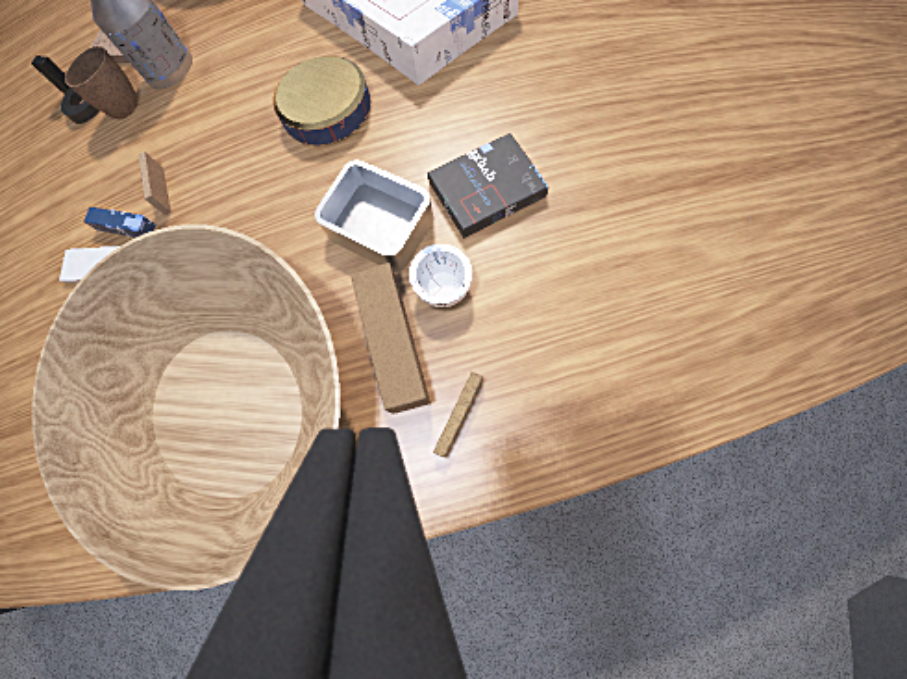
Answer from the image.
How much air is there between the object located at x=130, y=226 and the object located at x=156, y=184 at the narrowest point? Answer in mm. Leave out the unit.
12

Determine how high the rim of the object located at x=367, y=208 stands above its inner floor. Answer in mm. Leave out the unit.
34

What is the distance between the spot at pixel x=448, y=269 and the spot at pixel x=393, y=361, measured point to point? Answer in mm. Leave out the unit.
93

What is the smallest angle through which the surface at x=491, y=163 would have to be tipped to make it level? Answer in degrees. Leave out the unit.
0

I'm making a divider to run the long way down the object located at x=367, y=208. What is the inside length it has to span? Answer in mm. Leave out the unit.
68

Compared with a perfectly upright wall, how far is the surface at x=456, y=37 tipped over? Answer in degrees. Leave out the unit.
0

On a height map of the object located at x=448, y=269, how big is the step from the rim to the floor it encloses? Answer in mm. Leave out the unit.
32

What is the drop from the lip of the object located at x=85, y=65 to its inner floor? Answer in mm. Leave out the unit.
80

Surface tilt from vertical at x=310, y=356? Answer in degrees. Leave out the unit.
29

